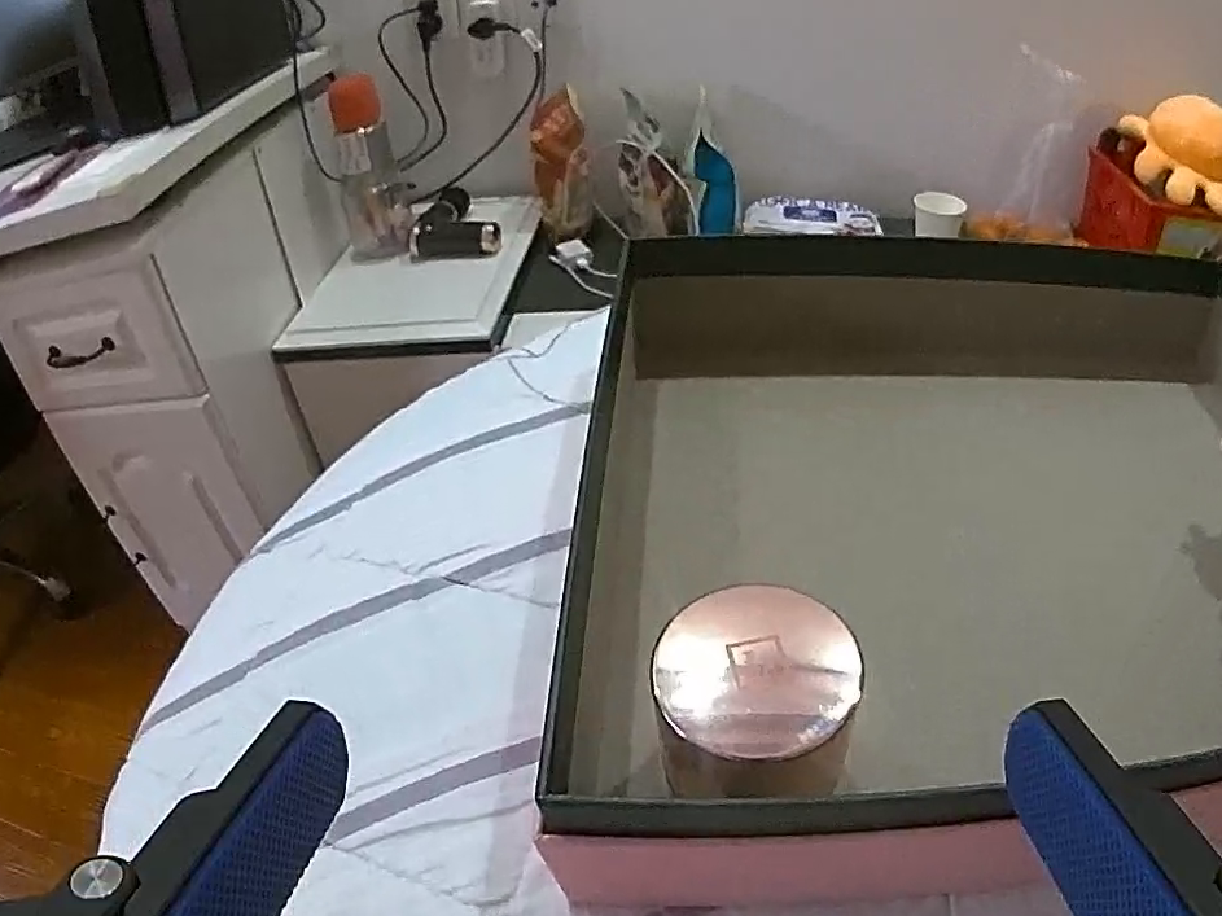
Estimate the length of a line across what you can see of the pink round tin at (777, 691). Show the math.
Actual span: about 4.4 cm
Opposite edges: (652, 691), (861, 691)
Span in the image = 861 - 652 = 209 px
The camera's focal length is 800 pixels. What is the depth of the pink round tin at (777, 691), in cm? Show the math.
Depth = focal length * actual span / span in the image = 800 * 4.4 / 209 = 16.8 cm
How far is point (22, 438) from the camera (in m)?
1.048
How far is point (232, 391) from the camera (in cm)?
83.5
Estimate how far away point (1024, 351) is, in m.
0.326
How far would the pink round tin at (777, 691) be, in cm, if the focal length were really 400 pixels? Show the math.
Depth = focal length * actual span / span in the image = 400 * 4.4 / 209 = 8.4 cm
